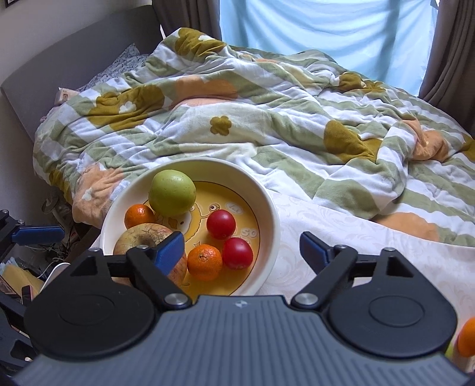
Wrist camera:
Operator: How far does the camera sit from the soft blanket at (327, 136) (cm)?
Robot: ~55.0 cm.
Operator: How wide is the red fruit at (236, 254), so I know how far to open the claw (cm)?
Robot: ~2.9 cm.
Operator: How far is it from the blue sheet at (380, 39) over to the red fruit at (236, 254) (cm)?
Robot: ~132.9 cm.
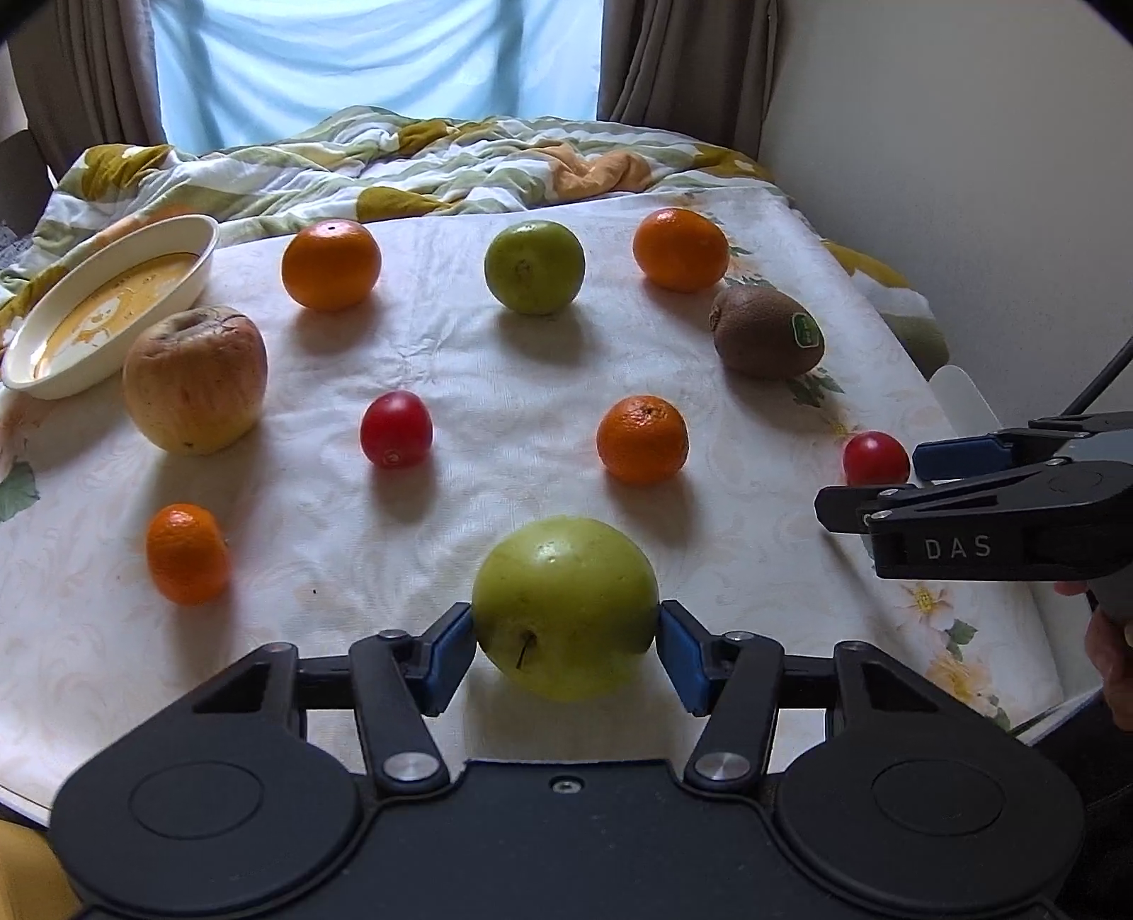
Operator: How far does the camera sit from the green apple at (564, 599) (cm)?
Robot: ~12.5 cm.
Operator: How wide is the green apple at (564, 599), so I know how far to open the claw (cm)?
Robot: ~4.8 cm.
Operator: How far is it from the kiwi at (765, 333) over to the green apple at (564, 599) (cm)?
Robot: ~17.1 cm.
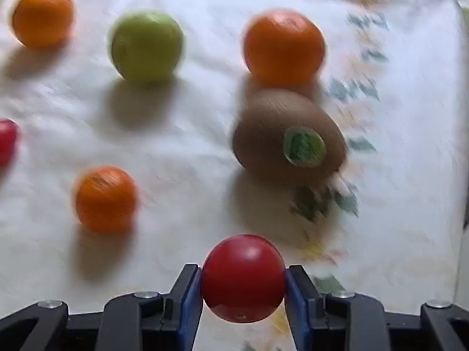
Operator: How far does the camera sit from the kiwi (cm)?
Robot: ~21.9 cm.
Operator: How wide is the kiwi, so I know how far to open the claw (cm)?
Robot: ~5.9 cm.
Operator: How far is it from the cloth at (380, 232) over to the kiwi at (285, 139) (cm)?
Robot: ~6.9 cm.
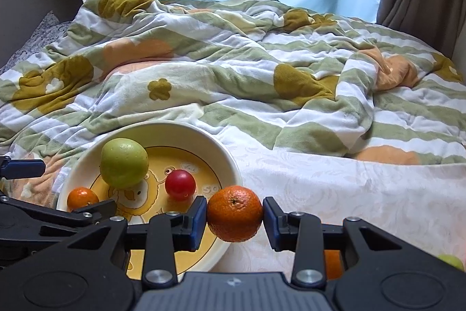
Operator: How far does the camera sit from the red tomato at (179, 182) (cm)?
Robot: ~23.8 cm.
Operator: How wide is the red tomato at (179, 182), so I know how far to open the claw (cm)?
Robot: ~3.0 cm.
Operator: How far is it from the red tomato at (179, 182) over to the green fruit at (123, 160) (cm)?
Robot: ~6.0 cm.
